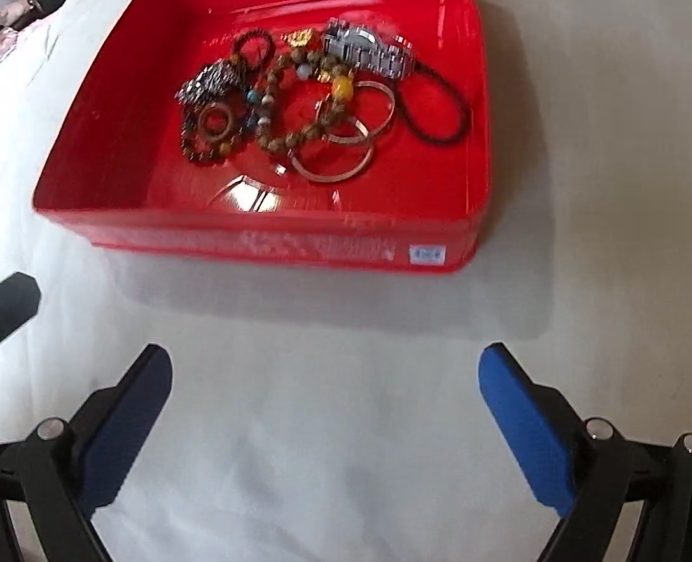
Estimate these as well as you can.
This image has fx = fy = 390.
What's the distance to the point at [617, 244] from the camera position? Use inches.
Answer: about 6.7 in
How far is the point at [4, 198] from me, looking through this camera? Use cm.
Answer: about 28.7 cm
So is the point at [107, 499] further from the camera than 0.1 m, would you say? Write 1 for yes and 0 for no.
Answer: 0
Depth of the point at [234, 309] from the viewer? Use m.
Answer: about 0.205 m
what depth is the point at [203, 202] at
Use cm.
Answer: about 22.5 cm
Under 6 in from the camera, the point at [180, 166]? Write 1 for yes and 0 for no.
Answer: 0
